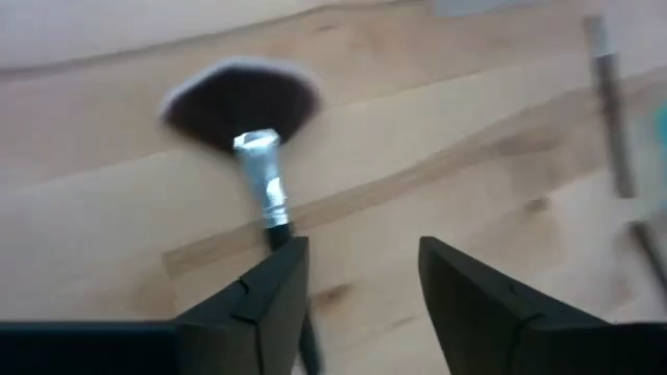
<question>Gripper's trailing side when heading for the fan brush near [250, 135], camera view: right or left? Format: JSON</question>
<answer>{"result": "right"}</answer>
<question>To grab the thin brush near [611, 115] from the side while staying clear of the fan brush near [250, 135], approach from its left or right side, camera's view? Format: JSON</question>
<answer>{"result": "right"}</answer>
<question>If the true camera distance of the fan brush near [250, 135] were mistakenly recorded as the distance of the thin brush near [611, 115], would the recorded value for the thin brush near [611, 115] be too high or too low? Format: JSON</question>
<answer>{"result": "too low"}</answer>
